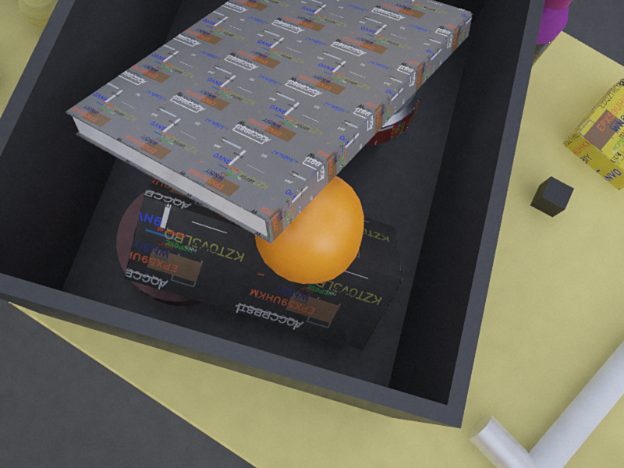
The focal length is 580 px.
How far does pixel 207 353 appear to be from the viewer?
313 millimetres

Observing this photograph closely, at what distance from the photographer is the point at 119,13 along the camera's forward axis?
433mm

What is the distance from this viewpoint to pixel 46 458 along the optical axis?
3.808 ft

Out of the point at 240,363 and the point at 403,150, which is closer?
the point at 240,363

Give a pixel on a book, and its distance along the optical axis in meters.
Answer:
[269, 99], 0.352 meters

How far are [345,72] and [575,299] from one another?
1.006ft

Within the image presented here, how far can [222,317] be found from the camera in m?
0.48

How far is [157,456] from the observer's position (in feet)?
3.87

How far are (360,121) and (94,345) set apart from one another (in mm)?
291

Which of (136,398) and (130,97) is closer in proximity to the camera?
(130,97)

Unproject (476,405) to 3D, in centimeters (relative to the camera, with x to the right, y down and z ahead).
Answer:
(13.8, 14.3, 48.5)

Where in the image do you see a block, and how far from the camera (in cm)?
(552, 196), 51.7 cm

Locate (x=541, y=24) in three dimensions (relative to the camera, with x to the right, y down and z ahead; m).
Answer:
(0.192, -0.175, 0.485)

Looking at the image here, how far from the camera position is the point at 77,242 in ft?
1.58

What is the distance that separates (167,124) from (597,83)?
0.45 metres

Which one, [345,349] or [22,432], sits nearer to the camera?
[345,349]

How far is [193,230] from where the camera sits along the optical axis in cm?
38.3

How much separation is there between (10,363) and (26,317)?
9.7cm

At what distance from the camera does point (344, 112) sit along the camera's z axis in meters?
0.34
